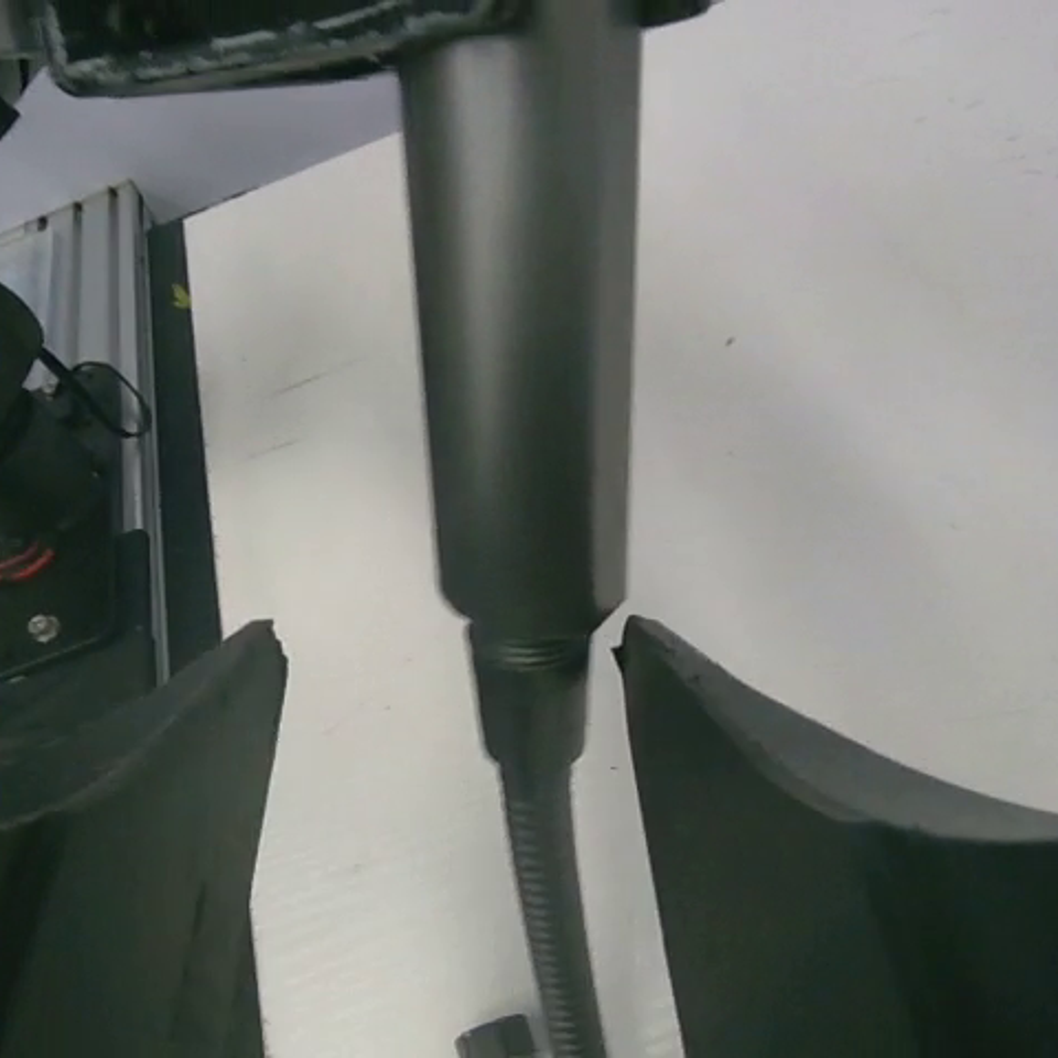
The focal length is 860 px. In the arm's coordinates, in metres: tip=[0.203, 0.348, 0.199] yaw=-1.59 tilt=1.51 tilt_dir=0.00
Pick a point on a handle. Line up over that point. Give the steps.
Handle: at (516, 287)
Where the gripper would land: (597, 891)
Gap right in the image ≈ 0.024 m, ignoring height (the point only appears left of the landing spot because of the viewpoint)
Gap up in the image ≈ 0.016 m
Image right, in the arm's axes = (cos(yaw), sin(yaw)) = (cos(-1.59), sin(-1.59)) = (-0.019, -1.000)
Image up, in the arm's axes = (-sin(yaw), cos(yaw)) = (1.000, -0.019)
Move = gap right * image right + gap up * image up = 0.024 * (-0.019, -1.000) + 0.016 * (1.000, -0.019) = (0.016, -0.024) m
Goal = tip + move = (0.203, 0.348) + (0.016, -0.024) = (0.219, 0.324) m
Length of the move = sqrt(0.016^2 + (-0.024)^2) = 0.029 m
Already lined up (within 0.02 m)? 0.029 >= 0.02, so no
